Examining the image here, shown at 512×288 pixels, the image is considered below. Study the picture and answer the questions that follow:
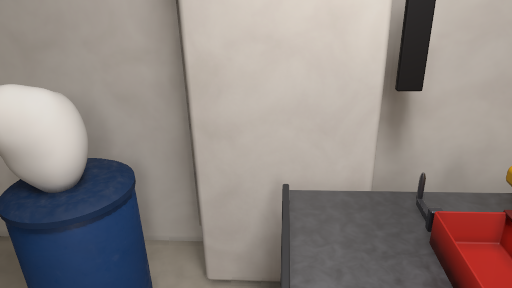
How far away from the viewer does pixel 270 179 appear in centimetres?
202.9

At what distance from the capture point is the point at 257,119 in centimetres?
189.7

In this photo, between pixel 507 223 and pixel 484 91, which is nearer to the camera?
pixel 507 223

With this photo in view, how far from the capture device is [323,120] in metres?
1.87

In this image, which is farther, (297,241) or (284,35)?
(284,35)

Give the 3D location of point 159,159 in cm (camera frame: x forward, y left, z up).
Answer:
(247.5, 62.6, -10.1)

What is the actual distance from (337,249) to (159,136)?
1471 millimetres

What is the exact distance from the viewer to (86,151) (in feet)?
5.95

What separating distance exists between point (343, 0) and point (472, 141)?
1.25 meters

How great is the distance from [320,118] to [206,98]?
56.8 centimetres

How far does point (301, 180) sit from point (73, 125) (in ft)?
3.73

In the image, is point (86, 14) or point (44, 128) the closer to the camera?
point (44, 128)

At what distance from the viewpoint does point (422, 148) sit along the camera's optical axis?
230.9cm

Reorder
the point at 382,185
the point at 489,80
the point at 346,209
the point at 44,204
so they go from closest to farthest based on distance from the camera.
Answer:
the point at 346,209 < the point at 44,204 < the point at 489,80 < the point at 382,185

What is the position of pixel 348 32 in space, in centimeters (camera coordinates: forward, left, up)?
(169.9, -41.2, 49.6)

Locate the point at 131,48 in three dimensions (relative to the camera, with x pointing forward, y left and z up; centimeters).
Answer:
(219.5, 71.6, 54.9)

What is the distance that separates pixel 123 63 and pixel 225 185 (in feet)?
3.09

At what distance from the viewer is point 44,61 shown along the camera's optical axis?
2.27 meters

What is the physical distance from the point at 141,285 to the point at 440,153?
1888 mm

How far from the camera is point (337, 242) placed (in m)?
1.34

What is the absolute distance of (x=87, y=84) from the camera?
2304mm

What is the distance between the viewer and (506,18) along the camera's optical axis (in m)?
1.99

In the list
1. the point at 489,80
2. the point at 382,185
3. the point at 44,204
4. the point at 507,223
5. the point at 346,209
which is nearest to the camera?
the point at 507,223
